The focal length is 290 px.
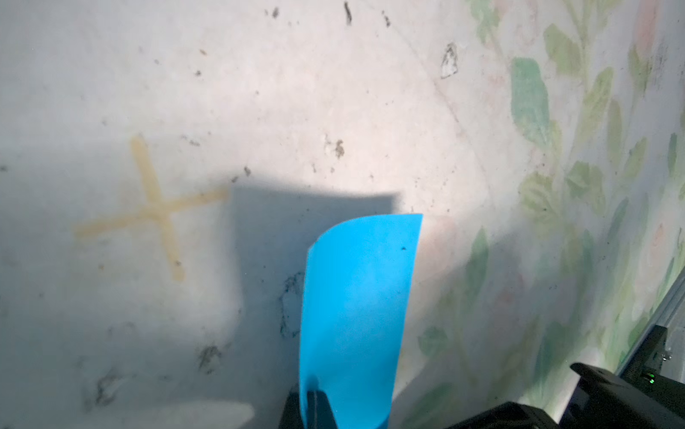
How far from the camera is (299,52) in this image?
0.264 ft

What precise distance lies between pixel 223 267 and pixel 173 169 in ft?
0.086

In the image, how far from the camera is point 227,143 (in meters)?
0.071

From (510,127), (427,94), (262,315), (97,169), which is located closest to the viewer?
(97,169)

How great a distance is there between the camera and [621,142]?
24.3 centimetres

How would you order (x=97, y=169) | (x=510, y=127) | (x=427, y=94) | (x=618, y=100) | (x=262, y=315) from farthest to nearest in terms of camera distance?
(x=618, y=100)
(x=510, y=127)
(x=427, y=94)
(x=262, y=315)
(x=97, y=169)

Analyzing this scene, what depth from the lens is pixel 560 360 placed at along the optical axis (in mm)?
235

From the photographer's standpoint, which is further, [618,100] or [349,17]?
[618,100]

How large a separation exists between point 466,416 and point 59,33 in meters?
0.214

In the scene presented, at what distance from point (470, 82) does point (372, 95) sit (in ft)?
0.175

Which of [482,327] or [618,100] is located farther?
[618,100]

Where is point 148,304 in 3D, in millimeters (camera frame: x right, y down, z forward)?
(-47, 20, 63)

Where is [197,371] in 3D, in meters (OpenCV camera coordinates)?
(-0.039, 0.040, 0.071)

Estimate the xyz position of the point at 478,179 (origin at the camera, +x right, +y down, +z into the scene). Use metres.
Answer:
(0.060, -0.014, 0.140)

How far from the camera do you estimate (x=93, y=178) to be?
0.055m

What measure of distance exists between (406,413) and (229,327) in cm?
9.6

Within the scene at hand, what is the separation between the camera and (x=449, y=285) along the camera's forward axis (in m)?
0.137

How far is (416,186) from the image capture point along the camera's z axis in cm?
11.5

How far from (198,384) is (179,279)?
28mm

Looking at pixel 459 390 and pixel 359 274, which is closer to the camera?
pixel 359 274

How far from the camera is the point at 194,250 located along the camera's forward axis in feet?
0.224

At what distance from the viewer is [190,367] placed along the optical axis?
0.070m

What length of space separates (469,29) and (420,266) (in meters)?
0.089
